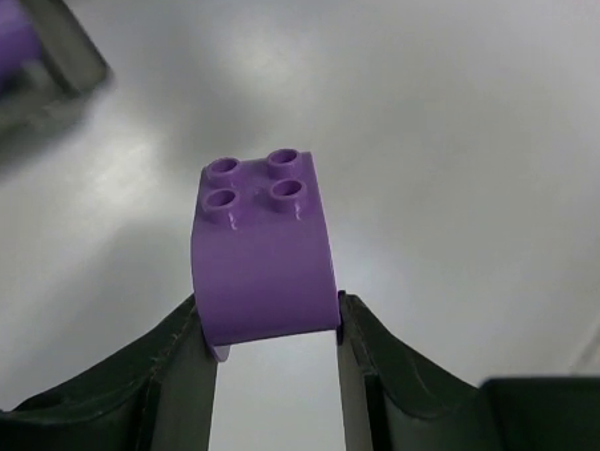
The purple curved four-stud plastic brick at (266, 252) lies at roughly 118 mm from the camera.
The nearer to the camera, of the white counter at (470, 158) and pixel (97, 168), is pixel (97, 168).
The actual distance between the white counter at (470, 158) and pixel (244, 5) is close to 182 mm.
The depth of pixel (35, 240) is 251 mm.
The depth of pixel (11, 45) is 213 mm.
